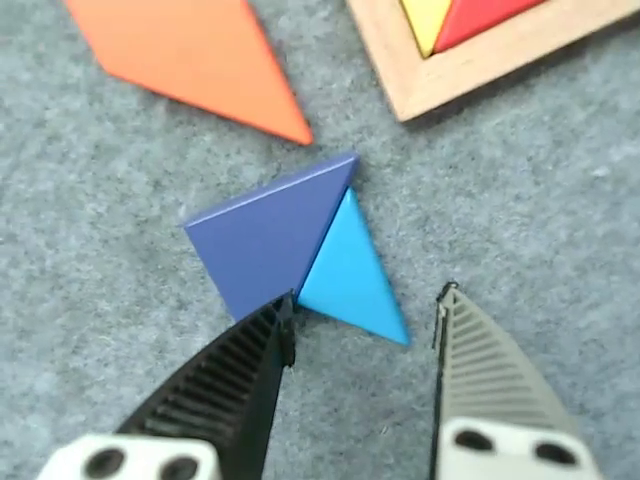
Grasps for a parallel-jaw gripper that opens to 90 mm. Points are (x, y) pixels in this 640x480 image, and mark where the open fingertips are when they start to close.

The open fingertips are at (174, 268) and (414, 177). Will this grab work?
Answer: Yes

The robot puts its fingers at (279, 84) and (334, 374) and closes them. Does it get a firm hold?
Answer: Yes

